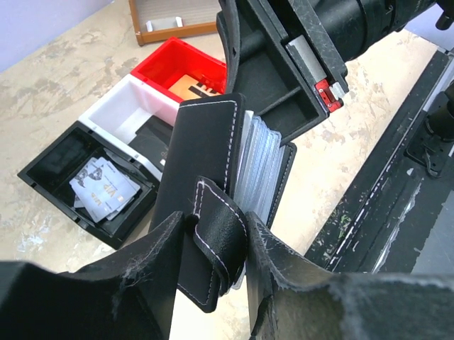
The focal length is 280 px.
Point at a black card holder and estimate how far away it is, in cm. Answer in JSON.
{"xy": [199, 176], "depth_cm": 14.4}
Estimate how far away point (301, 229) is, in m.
0.468
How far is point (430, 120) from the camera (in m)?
0.546
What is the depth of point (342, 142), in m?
0.542
